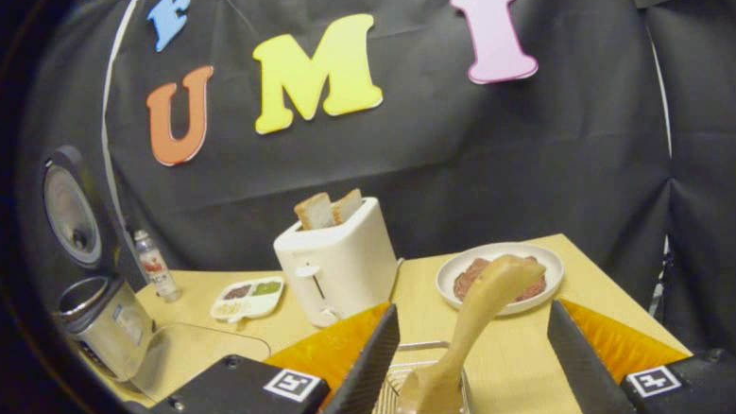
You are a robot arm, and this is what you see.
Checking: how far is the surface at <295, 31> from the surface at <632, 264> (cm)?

about 120.7 cm

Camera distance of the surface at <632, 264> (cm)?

about 58.5 cm

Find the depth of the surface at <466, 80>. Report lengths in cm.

about 59.4 cm

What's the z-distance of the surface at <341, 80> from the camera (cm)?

about 68.2 cm

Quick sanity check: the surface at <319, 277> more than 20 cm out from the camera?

yes

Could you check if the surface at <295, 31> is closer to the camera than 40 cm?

no

